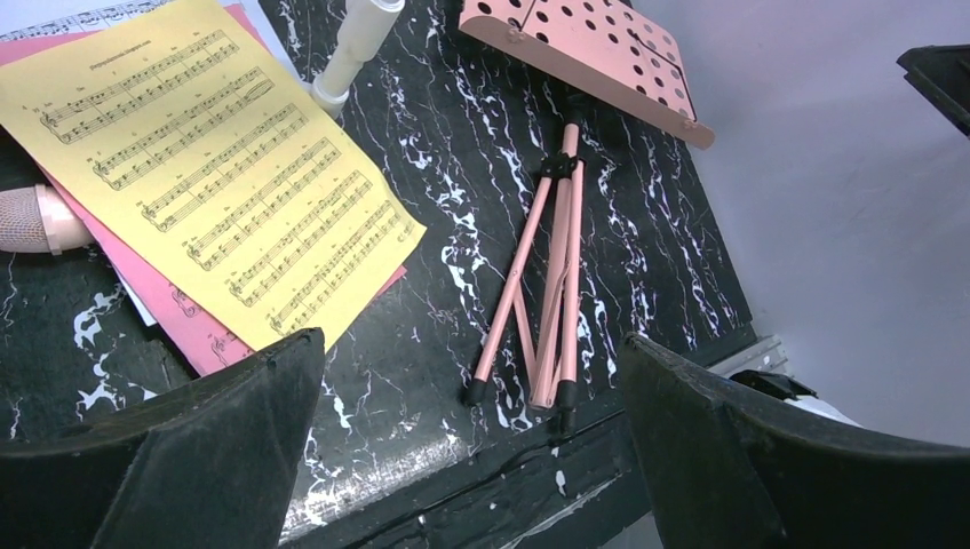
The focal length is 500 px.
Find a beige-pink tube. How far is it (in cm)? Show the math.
Location: (34, 217)
Edge pixels: (46, 185), (46, 252)
Apparent size = 252 − 185 = 67 px
Physical size ≈ 4.6 cm
Distance from the camera = focal length × physical size ÷ apparent size = 500 × 4.6 ÷ 67 = 34.3 cm
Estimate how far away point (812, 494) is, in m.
0.063
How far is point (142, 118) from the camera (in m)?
0.378
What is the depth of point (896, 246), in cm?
67.1
